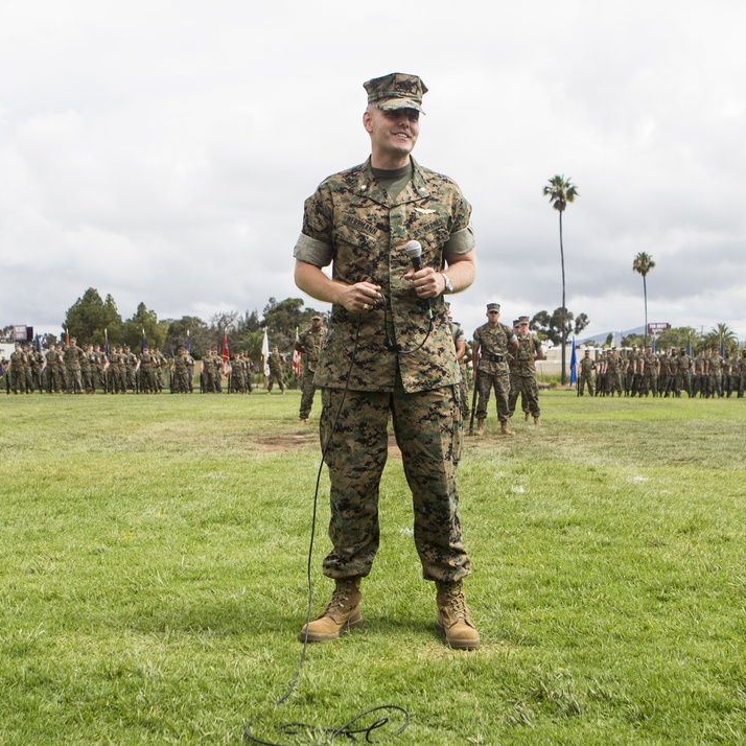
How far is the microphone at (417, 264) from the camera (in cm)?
364.1
